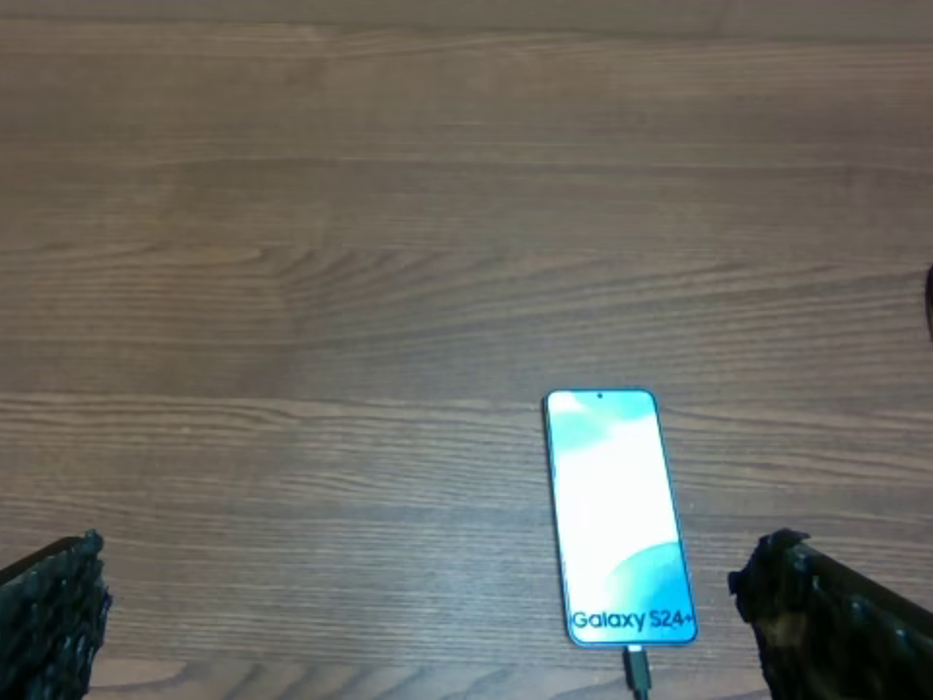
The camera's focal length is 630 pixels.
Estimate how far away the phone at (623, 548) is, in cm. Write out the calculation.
Real size ≈ 15.6 cm
Edge pixels: (606, 389), (634, 645)
Apparent size = sqrt((634 - 606)^2 + (645 - 389)^2) = 258 px
Distance = focal length * real size / apparent size = 630 * 15.6 / 258 = 38.1 cm
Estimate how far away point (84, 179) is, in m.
0.506
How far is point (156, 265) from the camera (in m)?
0.472
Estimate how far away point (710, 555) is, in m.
0.390
